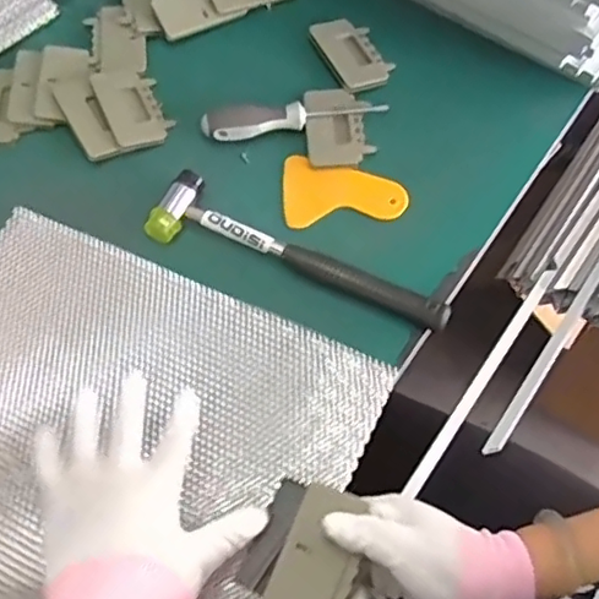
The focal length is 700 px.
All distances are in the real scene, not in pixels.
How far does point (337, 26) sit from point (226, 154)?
0.17 meters

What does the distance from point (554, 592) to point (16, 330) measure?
40.8 centimetres

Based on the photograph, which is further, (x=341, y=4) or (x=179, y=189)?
(x=341, y=4)

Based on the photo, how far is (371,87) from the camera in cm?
62.4

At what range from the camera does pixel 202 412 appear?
48.4 cm

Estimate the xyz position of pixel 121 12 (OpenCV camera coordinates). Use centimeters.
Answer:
(-16.8, -27.1, 66.6)

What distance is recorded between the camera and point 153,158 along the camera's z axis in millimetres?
598

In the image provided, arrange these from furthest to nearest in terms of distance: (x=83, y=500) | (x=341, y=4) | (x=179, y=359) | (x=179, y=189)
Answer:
1. (x=341, y=4)
2. (x=179, y=189)
3. (x=179, y=359)
4. (x=83, y=500)

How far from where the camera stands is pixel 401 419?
0.76 meters

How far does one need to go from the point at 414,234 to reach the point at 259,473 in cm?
24.5

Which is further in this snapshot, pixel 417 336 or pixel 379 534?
pixel 417 336

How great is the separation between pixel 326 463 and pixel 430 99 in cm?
33.7

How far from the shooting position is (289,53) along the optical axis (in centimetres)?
66.4

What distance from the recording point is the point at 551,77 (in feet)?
2.02

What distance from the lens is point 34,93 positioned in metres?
0.61

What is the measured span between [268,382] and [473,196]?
0.25 meters

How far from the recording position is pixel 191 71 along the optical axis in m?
0.64

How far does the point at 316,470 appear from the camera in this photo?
471 mm

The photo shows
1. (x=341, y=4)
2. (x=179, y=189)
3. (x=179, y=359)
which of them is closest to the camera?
(x=179, y=359)

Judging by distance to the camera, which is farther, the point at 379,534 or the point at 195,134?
the point at 195,134

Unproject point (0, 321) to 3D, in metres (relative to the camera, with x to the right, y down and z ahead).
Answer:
(-0.225, 0.017, 0.523)

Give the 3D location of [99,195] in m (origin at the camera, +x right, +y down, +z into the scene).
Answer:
(-0.166, -0.086, 0.580)

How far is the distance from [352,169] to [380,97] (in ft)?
0.28
